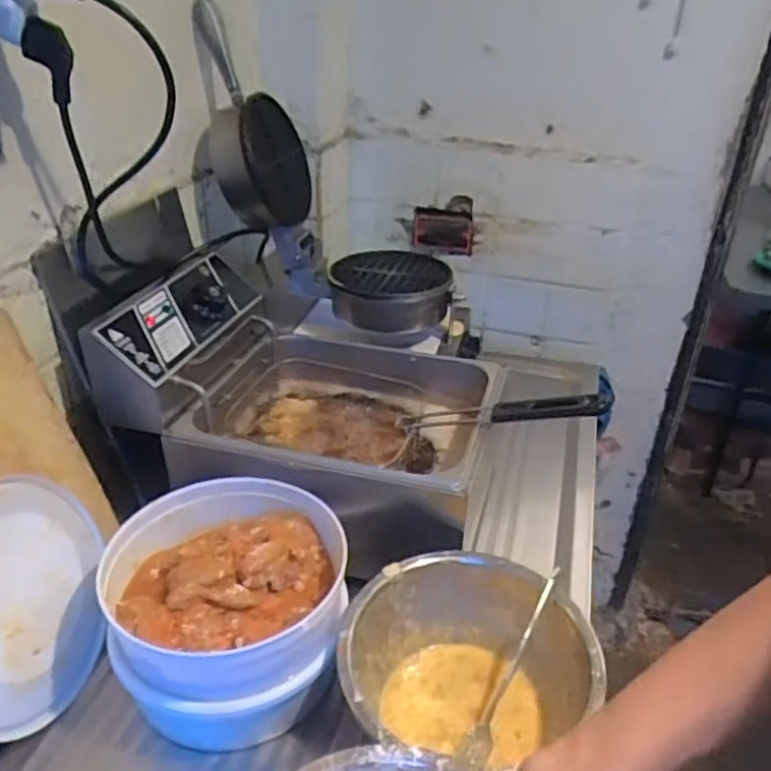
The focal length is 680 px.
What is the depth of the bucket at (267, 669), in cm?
62.7
